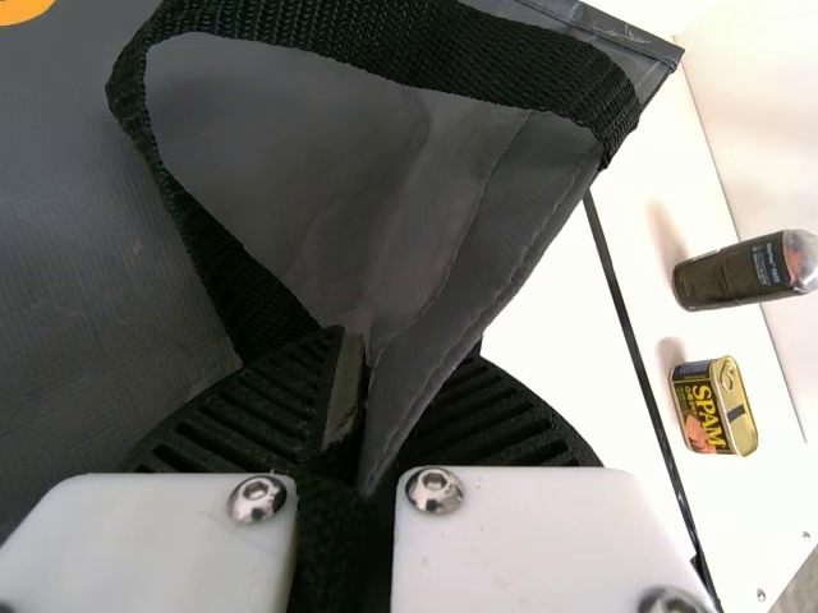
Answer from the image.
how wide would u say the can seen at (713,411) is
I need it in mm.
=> 71 millimetres.
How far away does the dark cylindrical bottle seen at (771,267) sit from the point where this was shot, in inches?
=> 18.7 inches.
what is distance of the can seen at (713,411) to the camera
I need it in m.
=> 0.487 metres.
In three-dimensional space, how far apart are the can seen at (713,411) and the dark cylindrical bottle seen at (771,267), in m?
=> 0.150 metres.
